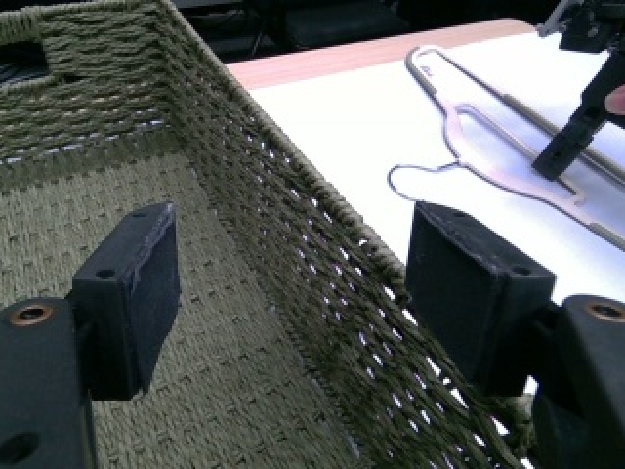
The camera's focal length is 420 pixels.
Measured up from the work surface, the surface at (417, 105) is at 0 mm.
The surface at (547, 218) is 0 mm above the work surface.
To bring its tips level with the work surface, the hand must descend 148 mm.
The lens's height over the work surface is 235 mm.
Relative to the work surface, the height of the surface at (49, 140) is 21 mm.
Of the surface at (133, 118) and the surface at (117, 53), the surface at (117, 53) is higher.
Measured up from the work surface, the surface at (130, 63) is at 75 mm.
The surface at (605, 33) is 124 mm above the work surface.
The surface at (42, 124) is 37 mm above the work surface.
